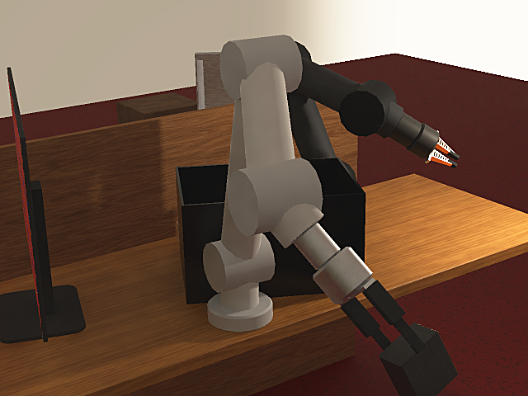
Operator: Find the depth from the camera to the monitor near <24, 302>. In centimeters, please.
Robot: Its depth is about 192 cm.
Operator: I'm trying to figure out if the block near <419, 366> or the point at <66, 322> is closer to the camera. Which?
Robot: The block near <419, 366> is nearer.
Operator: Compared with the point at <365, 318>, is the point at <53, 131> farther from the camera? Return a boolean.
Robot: true
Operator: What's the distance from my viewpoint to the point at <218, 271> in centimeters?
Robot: Roughly 177 cm from the viewpoint.
